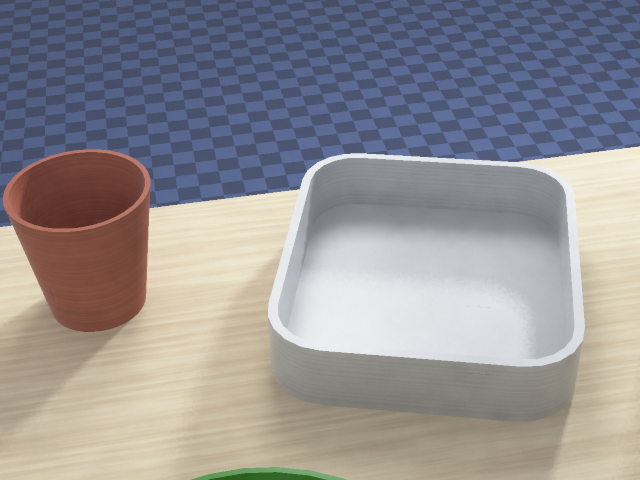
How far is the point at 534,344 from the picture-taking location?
611 millimetres

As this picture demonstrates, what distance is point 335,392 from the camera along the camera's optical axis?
22.60 inches

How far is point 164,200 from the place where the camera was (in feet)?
6.376

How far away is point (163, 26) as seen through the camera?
2.505 meters

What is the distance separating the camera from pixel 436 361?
55.0 centimetres

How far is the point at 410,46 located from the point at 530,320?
1.833m

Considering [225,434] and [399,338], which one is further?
[399,338]

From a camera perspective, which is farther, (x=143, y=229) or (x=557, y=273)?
(x=557, y=273)

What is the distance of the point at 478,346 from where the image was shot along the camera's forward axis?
61.1cm

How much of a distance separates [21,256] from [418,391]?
0.282 m

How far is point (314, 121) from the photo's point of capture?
2150 millimetres

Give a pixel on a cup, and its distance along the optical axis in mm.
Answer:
(87, 258), 589 mm

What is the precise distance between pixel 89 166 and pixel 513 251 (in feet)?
0.872

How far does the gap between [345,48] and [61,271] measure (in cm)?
186.3

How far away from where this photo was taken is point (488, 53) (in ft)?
7.746

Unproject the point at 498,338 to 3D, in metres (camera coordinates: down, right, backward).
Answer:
(0.056, 0.102, -0.615)

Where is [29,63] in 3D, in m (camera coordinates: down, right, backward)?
(-0.387, -0.638, -2.375)

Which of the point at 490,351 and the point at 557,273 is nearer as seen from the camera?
the point at 490,351
